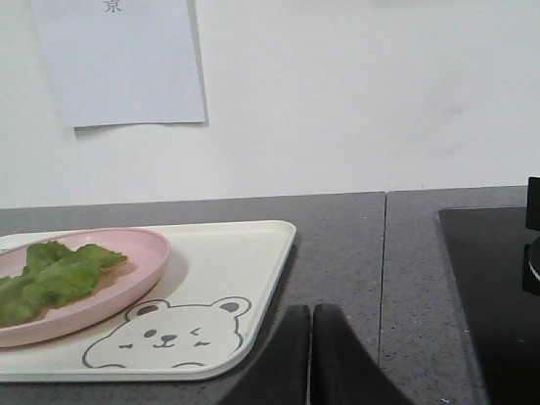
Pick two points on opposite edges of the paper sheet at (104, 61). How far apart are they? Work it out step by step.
Real size ~ 21.8 cm
Opposite edges: (46, 65), (199, 57)
Size in the image = sqrt((199 - 46)**2 + (65 - 57)**2) = 153 px
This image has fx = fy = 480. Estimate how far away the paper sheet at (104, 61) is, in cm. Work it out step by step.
Depth = focal length * real size / size in the image = 480 * 21.8 / 153 = 68.4 cm
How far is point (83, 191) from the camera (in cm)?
74.7
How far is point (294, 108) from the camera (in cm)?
65.7
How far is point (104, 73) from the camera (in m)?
0.67
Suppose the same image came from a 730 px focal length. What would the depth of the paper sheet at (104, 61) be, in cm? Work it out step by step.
Depth = focal length * real size / size in the image = 730 * 21.8 / 153 = 104.0 cm
